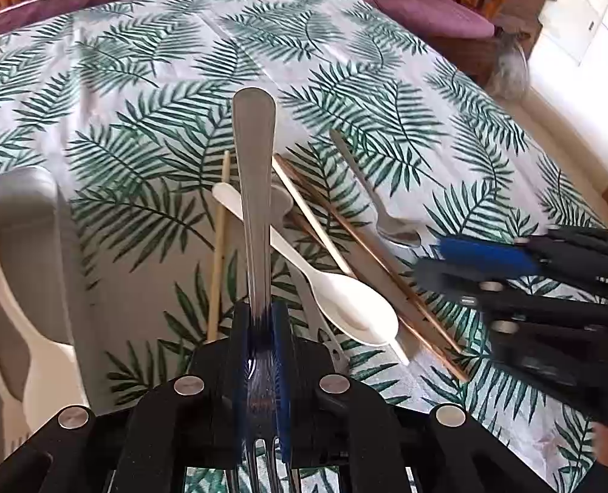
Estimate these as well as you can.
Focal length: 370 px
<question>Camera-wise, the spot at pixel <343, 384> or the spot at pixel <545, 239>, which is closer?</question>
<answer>spot at pixel <343, 384></answer>
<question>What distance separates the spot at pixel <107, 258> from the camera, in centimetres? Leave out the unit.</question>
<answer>22.5</answer>
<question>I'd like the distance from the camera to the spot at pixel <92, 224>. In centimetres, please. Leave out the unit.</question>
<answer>23.7</answer>
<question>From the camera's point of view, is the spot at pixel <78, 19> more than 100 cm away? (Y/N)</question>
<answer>N</answer>
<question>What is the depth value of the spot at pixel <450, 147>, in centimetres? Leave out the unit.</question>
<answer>35.7</answer>
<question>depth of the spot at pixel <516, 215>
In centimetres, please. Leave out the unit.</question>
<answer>32.1</answer>
